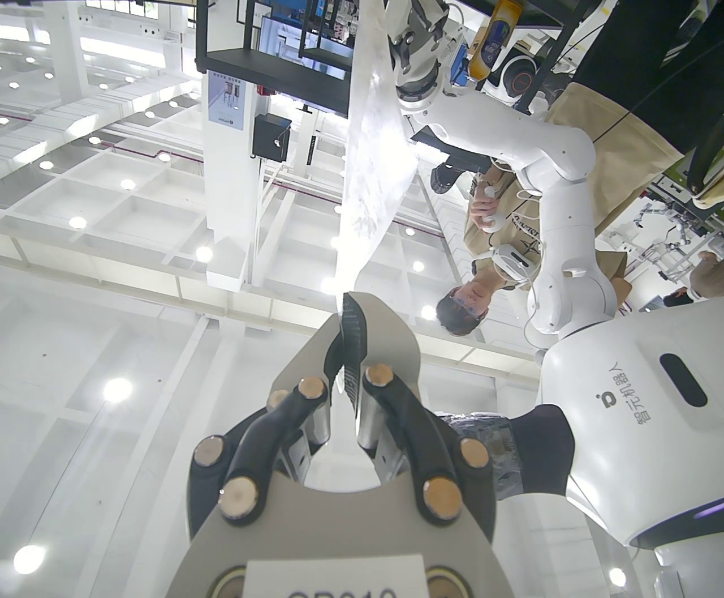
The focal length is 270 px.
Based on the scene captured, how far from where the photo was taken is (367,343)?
96mm

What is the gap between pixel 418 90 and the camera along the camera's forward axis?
0.34 meters

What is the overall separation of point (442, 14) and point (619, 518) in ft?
2.01

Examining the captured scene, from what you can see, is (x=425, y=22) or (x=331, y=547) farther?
(x=425, y=22)

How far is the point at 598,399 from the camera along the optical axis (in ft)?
1.12

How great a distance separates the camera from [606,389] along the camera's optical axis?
0.33m

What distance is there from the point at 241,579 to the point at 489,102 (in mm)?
532

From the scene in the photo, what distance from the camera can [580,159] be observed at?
409 mm

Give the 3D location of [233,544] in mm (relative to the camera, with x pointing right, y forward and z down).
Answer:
(-24, 50, 47)

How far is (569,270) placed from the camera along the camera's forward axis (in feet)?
1.41

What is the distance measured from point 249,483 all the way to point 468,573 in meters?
0.04

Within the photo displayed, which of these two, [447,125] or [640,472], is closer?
[640,472]

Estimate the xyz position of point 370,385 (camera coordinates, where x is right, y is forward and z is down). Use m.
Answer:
(0.004, 0.082, 0.027)

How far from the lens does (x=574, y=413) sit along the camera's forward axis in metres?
0.37

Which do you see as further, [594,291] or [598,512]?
[594,291]

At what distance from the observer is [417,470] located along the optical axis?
0.199 ft

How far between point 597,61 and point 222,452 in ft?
3.31

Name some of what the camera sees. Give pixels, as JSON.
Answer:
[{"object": "clear tape strip", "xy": [375, 131]}]
